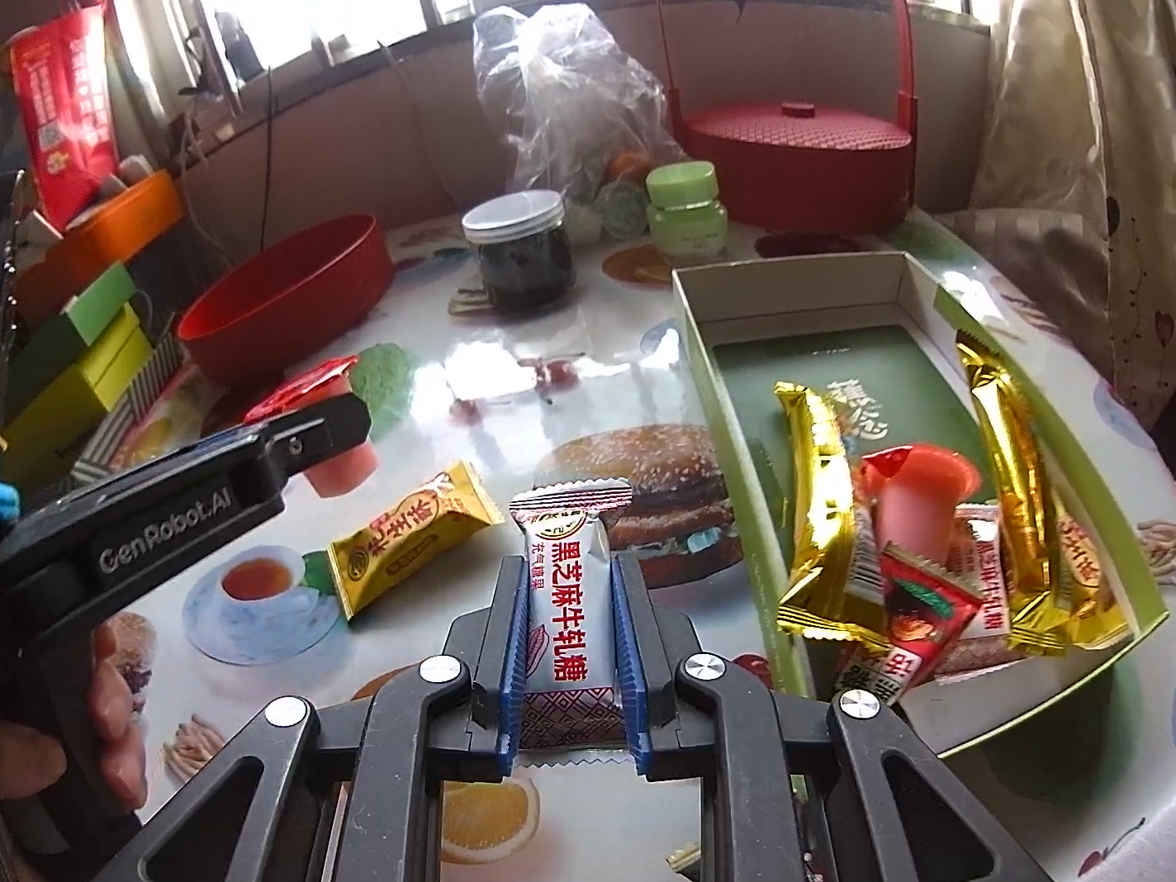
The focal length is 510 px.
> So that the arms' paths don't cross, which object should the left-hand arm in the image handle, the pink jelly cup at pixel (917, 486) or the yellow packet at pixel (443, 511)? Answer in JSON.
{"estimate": "the yellow packet"}
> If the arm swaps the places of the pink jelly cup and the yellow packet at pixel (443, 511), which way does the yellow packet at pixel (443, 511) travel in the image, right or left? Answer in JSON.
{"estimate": "right"}
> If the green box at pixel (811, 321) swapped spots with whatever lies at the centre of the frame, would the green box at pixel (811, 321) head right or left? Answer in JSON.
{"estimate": "left"}
